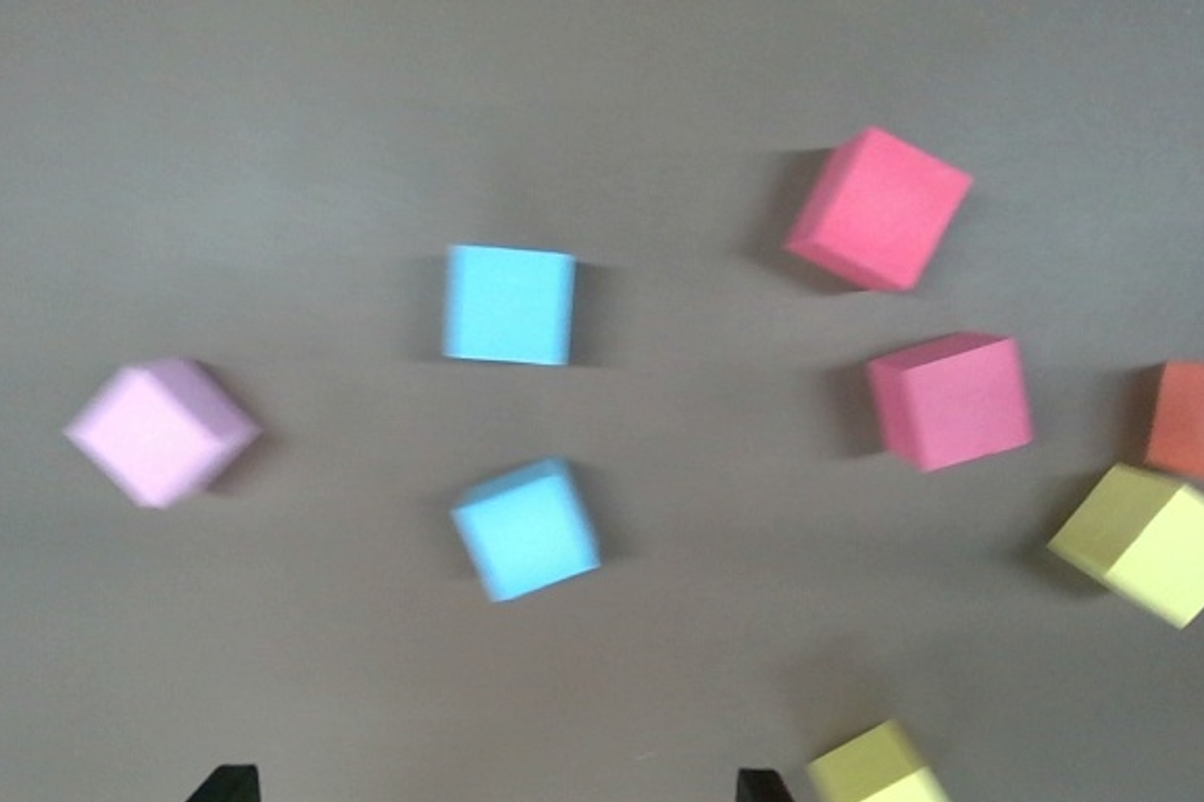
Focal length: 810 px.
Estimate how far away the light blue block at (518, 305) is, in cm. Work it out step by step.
True span ≈ 6.8 cm
Edges: (448, 301), (572, 309)
Apparent span = √((572 − 448)² + (309 − 301)²) = 124 px
Depth = focal length × true span ÷ apparent span = 810 × 6.8 ÷ 124 = 44.4 cm
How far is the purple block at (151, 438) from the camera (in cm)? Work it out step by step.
True span ≈ 8.4 cm
Edges: (112, 478), (211, 379)
Apparent span = √((211 − 112)² + (478 − 379)²) = 140 px
Depth = focal length × true span ÷ apparent span = 810 × 8.4 ÷ 140 = 48.6 cm
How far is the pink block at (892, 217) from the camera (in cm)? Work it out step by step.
True span ≈ 7.4 cm
Edges: (819, 181), (938, 241)
Apparent span = √((938 − 819)² + (241 − 181)²) = 133 px
Depth = focal length × true span ÷ apparent span = 810 × 7.4 ÷ 133 = 45.1 cm
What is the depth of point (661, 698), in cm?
56.2
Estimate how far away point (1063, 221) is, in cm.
47.1
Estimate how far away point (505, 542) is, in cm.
47.2
